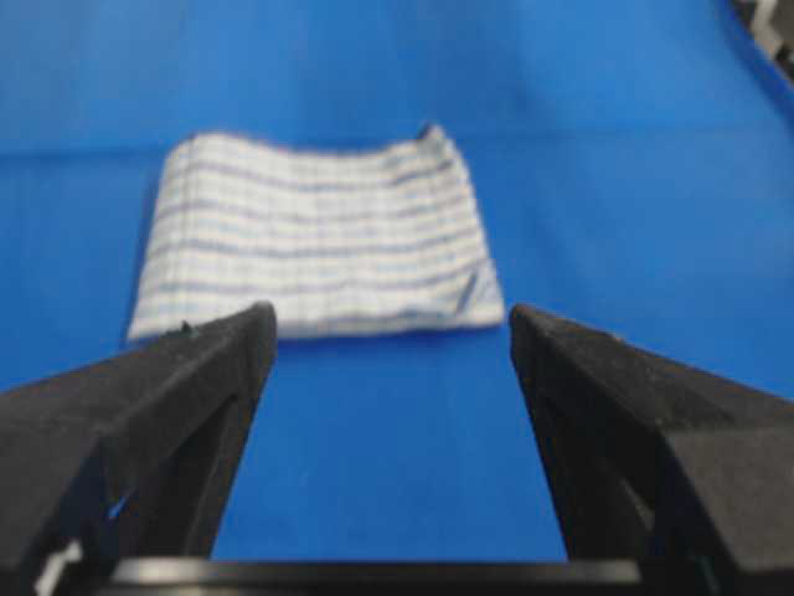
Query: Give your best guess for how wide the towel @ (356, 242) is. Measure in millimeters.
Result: 178 millimeters
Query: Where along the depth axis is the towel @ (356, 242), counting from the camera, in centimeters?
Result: 42.0 centimeters
